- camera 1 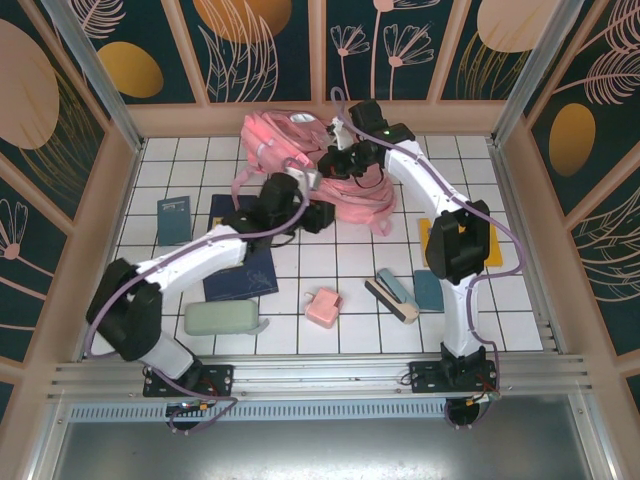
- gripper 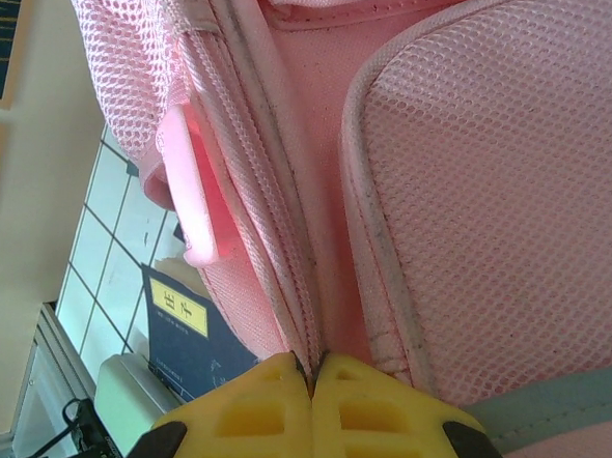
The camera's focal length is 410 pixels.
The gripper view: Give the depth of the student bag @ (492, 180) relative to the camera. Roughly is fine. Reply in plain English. Depth: 0.10 meters.
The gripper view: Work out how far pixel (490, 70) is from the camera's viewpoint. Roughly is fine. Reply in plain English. Maybe 0.10 meters.
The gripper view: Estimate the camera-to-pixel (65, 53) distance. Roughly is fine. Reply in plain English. Pixel (65, 53) sits about 0.54 meters away.
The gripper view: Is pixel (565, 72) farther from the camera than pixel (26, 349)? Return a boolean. False
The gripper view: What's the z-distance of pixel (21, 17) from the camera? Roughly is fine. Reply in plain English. Roughly 0.50 meters from the viewpoint.
